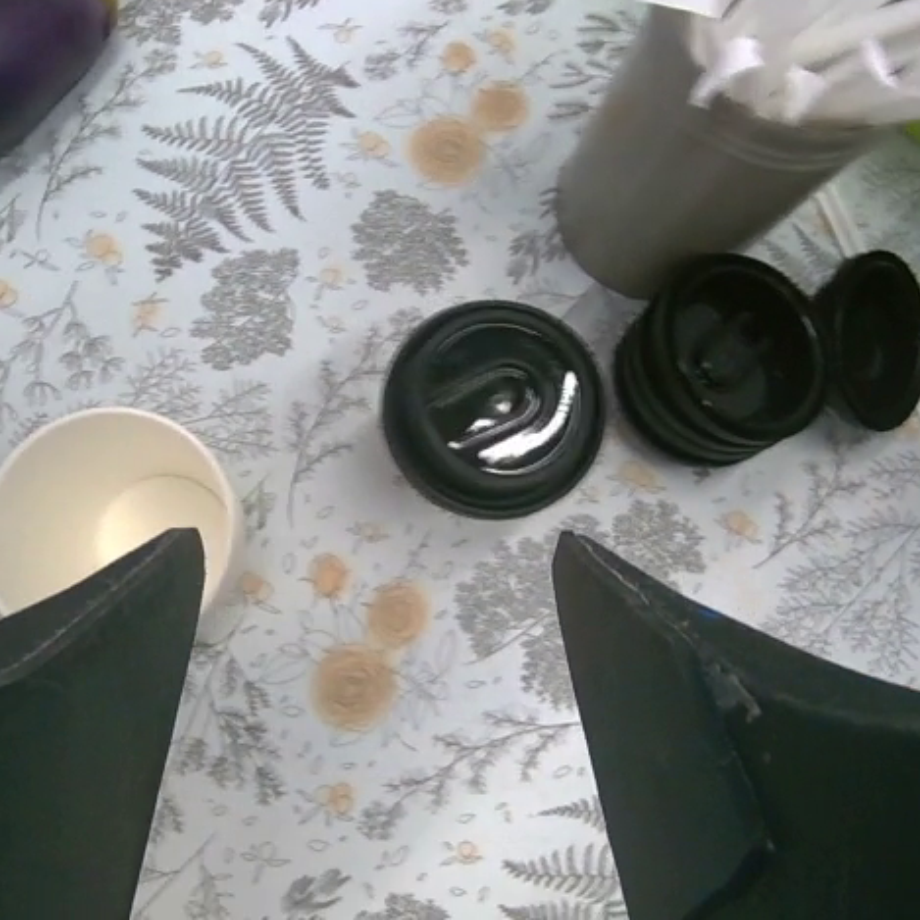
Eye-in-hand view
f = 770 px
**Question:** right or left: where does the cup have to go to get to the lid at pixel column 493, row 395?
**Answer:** right

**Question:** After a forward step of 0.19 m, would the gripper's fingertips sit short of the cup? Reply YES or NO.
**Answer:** NO

